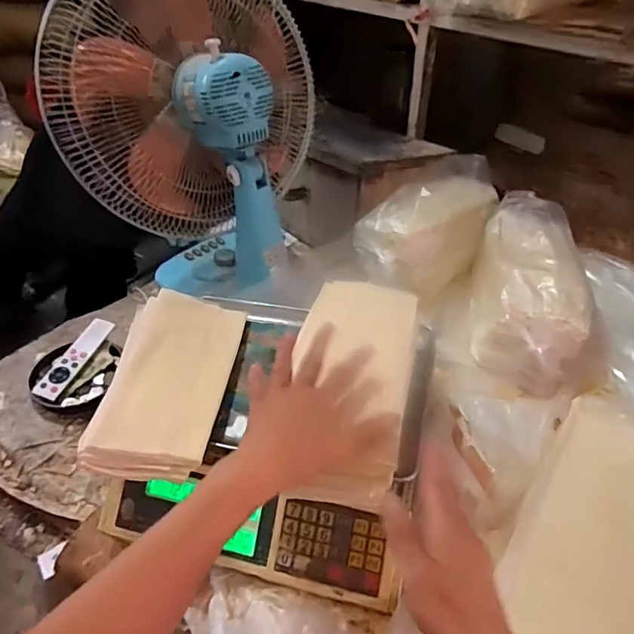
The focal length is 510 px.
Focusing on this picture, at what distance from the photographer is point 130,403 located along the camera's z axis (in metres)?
0.538

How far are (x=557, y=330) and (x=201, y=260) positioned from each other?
1.972ft

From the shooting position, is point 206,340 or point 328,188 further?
point 328,188

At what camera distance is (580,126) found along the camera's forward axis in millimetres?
1262

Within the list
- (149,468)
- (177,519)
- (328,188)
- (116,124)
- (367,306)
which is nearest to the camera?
(177,519)

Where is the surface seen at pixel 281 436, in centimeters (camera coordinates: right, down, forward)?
(-2.7, 9.1, 39.2)

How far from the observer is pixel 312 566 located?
20.30 inches

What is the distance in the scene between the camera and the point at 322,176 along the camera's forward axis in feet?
3.185

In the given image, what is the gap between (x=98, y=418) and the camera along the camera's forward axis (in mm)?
532

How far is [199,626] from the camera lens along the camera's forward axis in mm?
520

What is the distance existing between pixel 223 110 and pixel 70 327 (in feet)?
1.521

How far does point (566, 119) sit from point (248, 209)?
94.7 centimetres

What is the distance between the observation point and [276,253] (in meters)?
0.804

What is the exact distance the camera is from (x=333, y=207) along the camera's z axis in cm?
96.3

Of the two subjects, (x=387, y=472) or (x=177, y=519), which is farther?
(x=387, y=472)

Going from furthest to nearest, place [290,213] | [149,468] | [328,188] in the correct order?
[290,213] → [328,188] → [149,468]

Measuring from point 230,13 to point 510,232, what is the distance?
546 mm

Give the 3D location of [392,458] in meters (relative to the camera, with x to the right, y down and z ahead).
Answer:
(0.062, 0.115, 0.416)

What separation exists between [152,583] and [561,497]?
42.6 centimetres

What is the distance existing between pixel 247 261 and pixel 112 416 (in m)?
0.353

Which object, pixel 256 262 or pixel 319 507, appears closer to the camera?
pixel 319 507

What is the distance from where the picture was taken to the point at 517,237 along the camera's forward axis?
784 millimetres

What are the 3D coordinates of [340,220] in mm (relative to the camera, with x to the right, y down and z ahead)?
(44, -180, 958)
